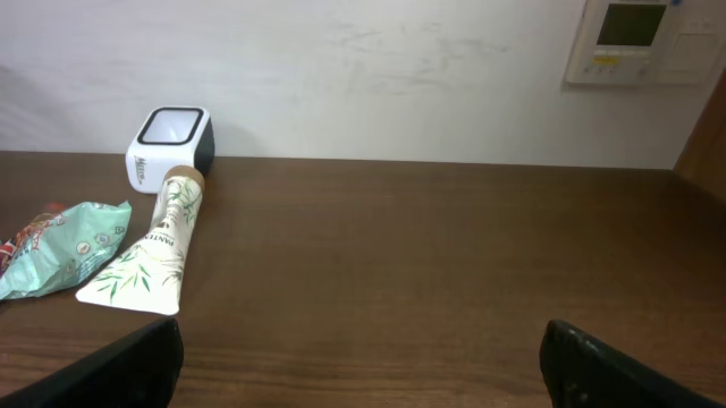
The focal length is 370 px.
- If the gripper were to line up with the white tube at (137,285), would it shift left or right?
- left
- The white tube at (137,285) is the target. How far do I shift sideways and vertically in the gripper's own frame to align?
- left: 19.0 centimetres and down: 12.2 centimetres
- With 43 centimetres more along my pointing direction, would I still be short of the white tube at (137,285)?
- no
